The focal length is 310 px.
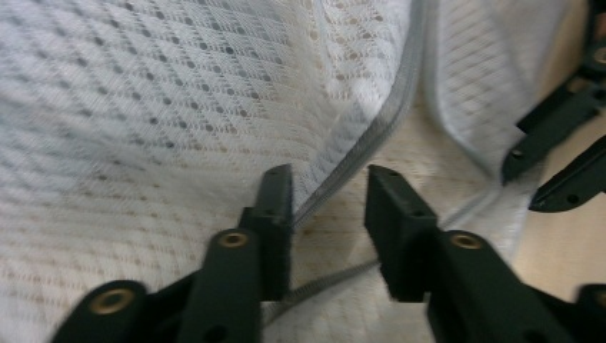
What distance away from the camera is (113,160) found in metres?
0.132

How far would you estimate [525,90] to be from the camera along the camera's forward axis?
142 millimetres

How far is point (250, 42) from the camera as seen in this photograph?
14.4 cm

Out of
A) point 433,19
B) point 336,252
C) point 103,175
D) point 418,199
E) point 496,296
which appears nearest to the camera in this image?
point 496,296

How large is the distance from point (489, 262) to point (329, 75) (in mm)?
101

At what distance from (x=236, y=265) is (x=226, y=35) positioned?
0.388 feet

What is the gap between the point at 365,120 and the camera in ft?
0.353

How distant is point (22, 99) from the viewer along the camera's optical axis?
0.128 meters

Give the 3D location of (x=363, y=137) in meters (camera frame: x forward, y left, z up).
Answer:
(0.108, -0.022, 0.011)

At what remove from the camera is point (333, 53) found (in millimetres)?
142

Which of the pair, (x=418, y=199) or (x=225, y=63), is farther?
(x=225, y=63)

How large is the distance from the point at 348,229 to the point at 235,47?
3.81 inches

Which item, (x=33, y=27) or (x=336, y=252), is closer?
(x=336, y=252)

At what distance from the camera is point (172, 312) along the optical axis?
0.203ft

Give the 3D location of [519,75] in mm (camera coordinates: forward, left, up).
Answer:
(145, -103, 45)

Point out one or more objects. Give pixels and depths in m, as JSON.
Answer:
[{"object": "grey zipper", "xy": [370, 135], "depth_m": 0.110}]

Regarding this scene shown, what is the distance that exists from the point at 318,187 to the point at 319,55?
71mm

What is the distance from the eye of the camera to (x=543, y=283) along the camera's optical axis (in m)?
0.117
